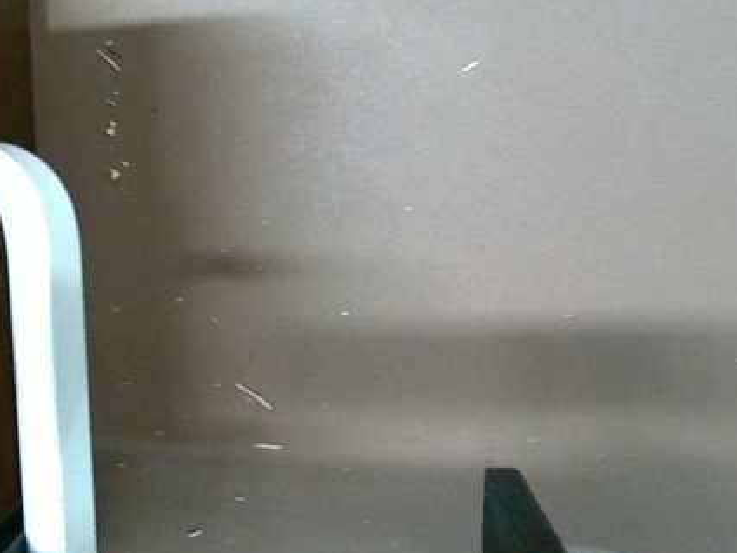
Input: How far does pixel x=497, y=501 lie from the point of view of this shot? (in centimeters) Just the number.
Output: 14.2
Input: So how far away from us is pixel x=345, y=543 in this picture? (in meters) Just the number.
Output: 0.273
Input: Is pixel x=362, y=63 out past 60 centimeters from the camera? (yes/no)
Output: No
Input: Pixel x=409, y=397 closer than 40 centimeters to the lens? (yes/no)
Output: Yes
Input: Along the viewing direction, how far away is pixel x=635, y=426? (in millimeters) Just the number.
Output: 257
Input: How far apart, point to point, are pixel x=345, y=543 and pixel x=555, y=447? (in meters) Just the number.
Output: 0.091
